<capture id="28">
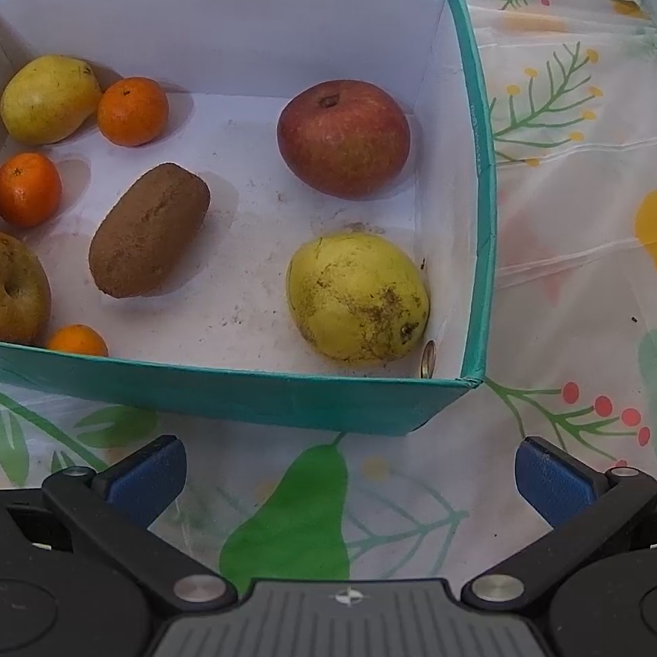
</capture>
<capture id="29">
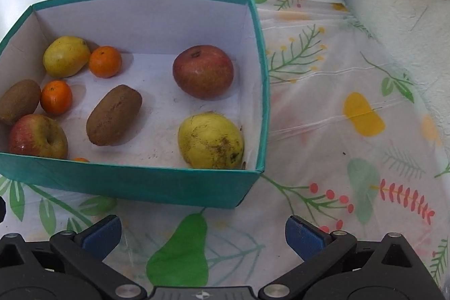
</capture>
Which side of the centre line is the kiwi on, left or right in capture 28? Left
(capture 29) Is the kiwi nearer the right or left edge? Left
